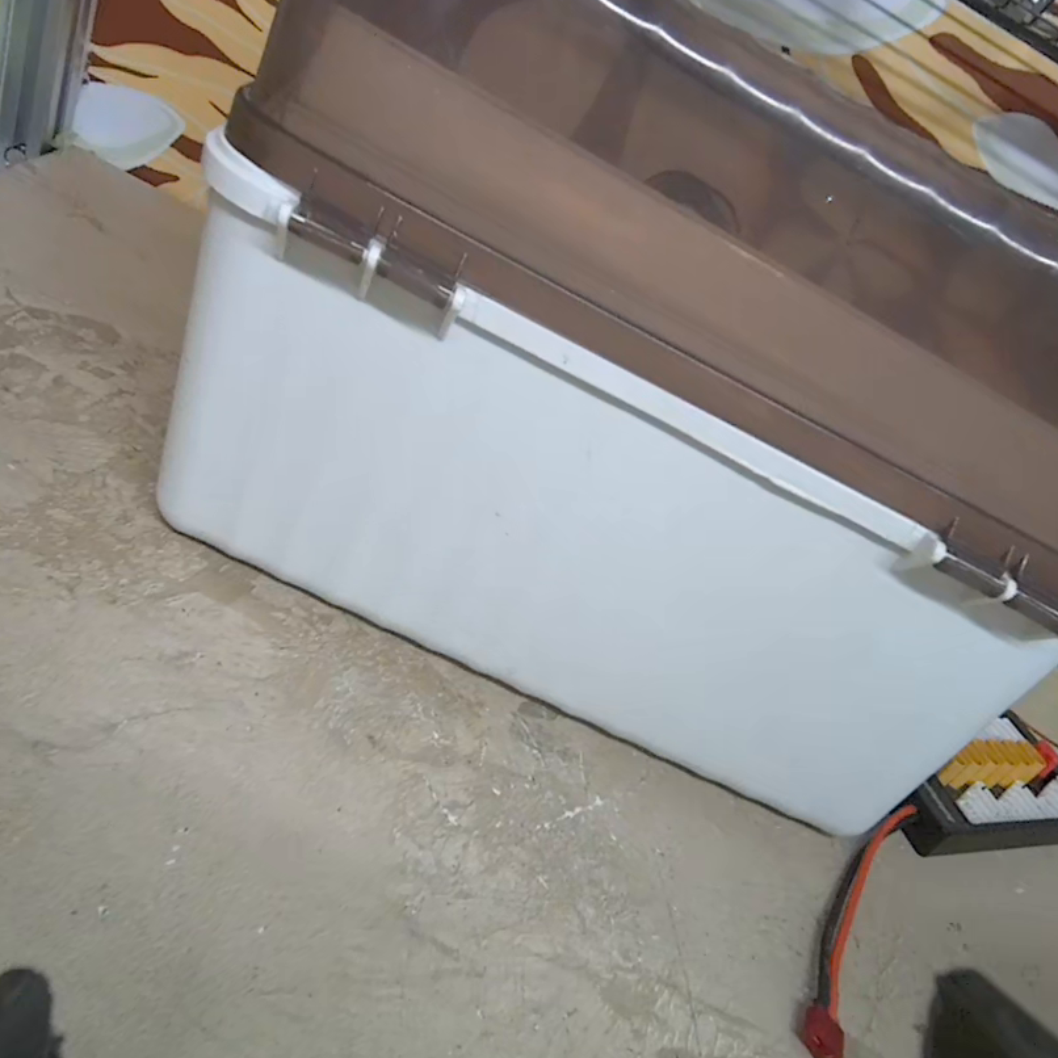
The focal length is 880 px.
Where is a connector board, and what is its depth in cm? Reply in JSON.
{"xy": [1007, 805], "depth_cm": 42.0}
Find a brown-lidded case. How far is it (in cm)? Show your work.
Location: (600, 511)
Edge pixels: (492, 676), (839, 93)
Size in pixels = sqrt((839 - 492)^2 + (676 - 93)^2) = 678 px
Actual size ≈ 21.0 cm
Distance from the camera = focal length * actual size / size in pixels = 880 * 21.0 / 678 = 27.3 cm
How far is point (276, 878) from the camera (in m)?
0.248
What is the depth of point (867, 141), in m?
0.236
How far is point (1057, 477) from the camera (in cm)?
26.7
